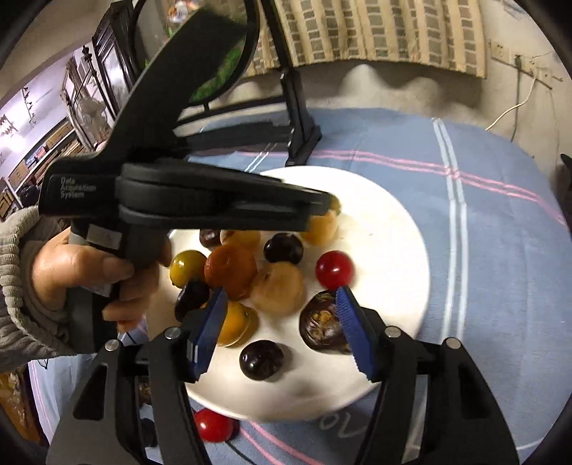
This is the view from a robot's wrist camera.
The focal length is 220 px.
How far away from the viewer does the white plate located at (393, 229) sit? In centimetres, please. Roughly 18 cm.
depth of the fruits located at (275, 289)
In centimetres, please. Close to 15 cm.
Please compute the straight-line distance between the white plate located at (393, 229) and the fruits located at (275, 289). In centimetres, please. About 11 cm.
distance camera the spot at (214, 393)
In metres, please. Approximately 0.12 m.
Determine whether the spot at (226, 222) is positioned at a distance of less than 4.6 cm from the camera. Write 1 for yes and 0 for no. 0
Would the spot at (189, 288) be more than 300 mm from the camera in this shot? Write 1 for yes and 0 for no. 0
